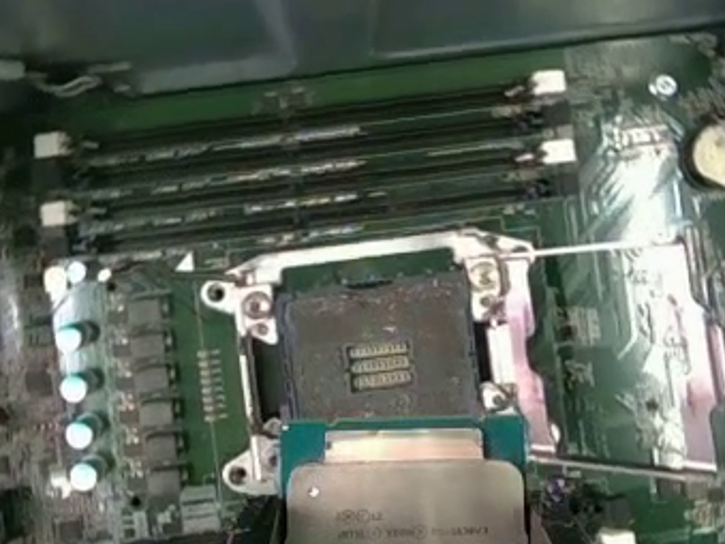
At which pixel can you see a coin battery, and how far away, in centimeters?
(721, 153), 25.8 centimeters

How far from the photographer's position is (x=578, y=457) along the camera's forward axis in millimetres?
266

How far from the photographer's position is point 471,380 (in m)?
0.26

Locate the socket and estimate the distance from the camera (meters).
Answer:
[381, 350], 0.261 meters

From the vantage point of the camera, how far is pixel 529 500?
156mm

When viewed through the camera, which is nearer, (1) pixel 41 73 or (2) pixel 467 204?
(1) pixel 41 73

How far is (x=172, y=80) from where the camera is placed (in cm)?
25.6

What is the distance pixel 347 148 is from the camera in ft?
0.85

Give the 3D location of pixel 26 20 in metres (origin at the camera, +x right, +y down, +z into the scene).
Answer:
(-0.075, -0.056, 0.185)

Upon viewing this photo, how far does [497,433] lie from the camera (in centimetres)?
16.1

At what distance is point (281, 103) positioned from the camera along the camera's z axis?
0.26 m

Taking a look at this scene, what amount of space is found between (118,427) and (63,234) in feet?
0.20

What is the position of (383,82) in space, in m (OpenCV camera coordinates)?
(0.007, -0.059, 0.260)

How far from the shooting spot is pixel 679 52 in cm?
26.3

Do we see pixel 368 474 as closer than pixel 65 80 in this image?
Yes

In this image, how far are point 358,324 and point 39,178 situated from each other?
0.346 ft

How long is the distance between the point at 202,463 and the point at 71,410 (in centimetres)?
4.3

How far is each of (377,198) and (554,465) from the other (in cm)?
9.8

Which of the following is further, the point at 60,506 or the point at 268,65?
the point at 60,506
